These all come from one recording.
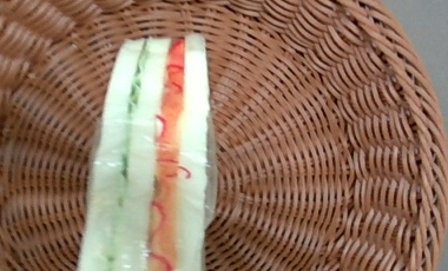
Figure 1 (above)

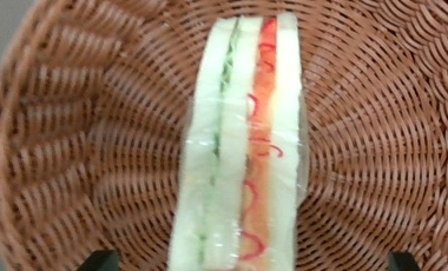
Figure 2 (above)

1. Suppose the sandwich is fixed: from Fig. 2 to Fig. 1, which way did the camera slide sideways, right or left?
Right
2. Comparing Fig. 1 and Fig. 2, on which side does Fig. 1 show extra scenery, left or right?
Right
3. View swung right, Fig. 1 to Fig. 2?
No
